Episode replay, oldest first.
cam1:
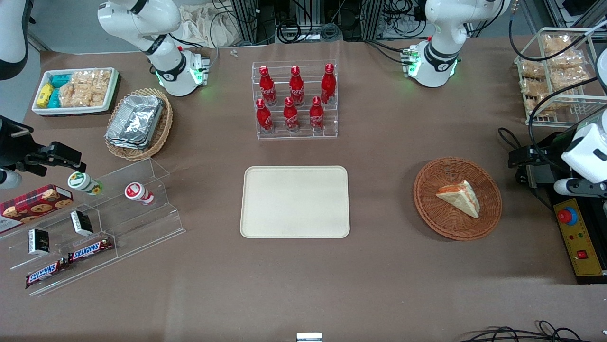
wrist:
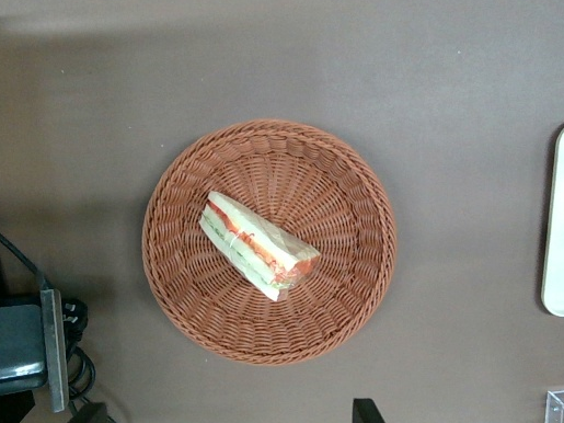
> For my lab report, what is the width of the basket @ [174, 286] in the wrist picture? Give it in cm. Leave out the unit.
29.1
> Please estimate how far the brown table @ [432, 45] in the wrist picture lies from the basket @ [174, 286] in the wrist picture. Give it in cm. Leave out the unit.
42.1
